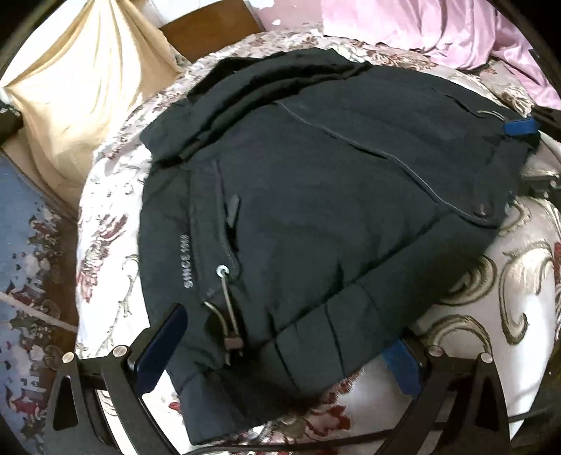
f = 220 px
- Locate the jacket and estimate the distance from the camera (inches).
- 316,210, 5 inches
